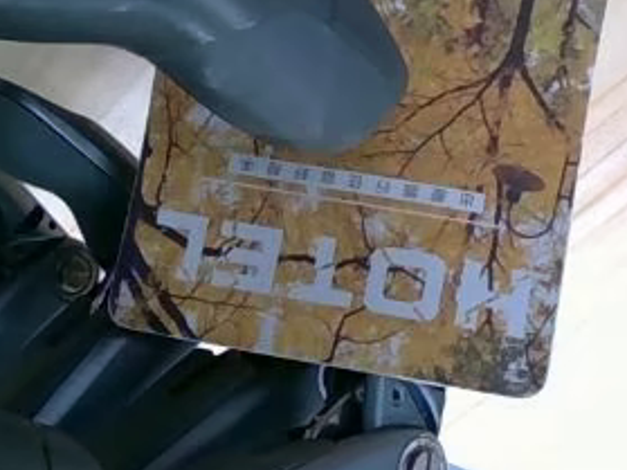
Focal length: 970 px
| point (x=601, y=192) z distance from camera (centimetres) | 19.2 |
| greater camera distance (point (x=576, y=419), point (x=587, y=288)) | point (x=576, y=419) |
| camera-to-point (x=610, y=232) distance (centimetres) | 20.0 |
